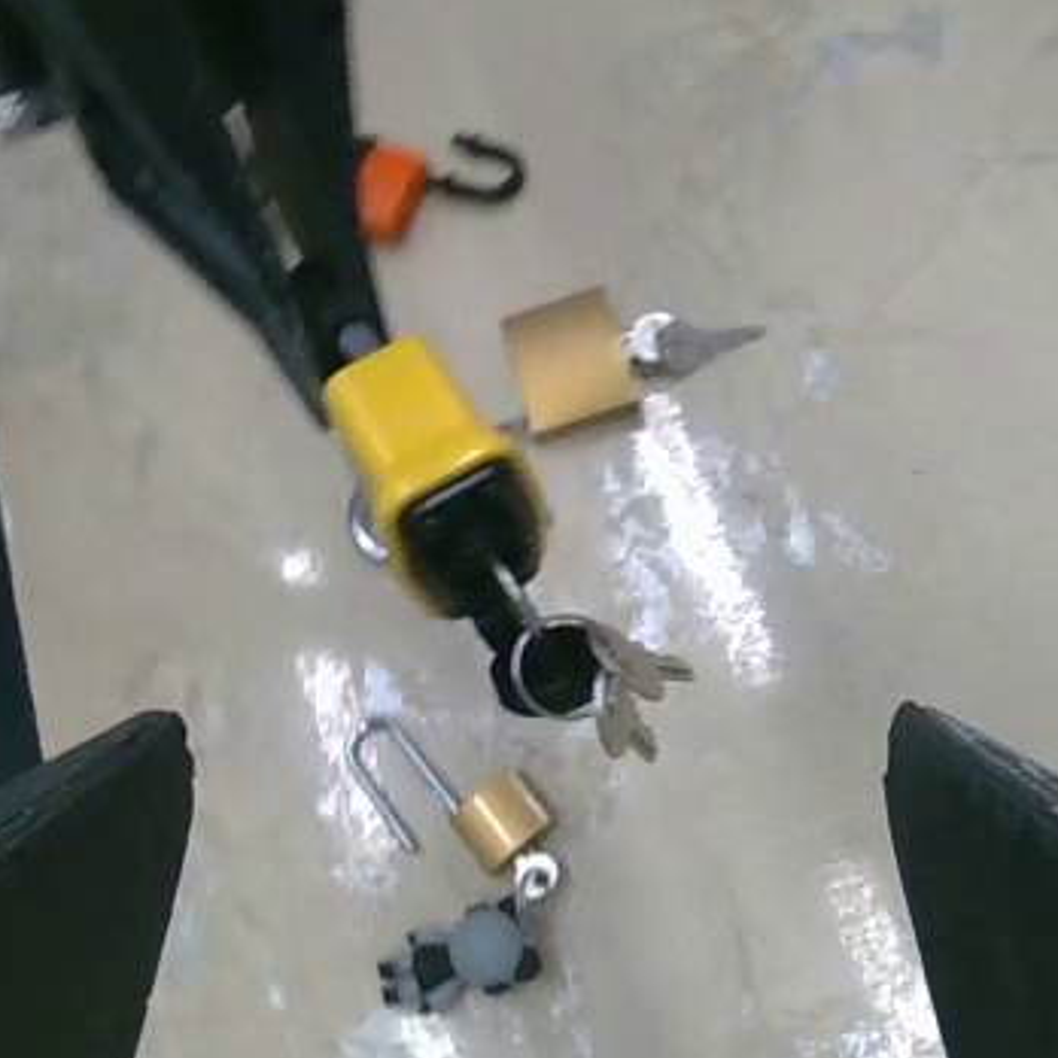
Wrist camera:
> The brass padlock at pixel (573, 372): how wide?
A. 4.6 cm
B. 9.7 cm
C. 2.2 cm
A. 4.6 cm
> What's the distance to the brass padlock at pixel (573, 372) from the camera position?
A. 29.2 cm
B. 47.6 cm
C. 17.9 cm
B. 47.6 cm
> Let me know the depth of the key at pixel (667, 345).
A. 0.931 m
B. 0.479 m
B. 0.479 m
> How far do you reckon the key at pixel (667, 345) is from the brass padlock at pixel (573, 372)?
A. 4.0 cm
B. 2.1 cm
A. 4.0 cm
